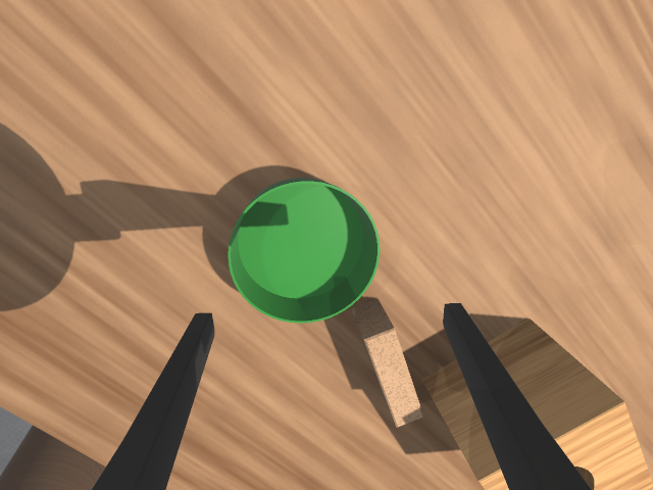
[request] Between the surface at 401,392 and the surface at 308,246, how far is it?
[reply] 8 centimeters
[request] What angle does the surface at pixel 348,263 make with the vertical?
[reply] 89 deg
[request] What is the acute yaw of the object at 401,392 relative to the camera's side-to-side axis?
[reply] 71 deg
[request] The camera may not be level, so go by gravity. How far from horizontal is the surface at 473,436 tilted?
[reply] 90 deg
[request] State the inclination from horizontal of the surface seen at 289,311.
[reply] 82 deg
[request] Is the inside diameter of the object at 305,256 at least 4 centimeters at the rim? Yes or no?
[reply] yes
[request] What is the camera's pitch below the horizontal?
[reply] 68 deg
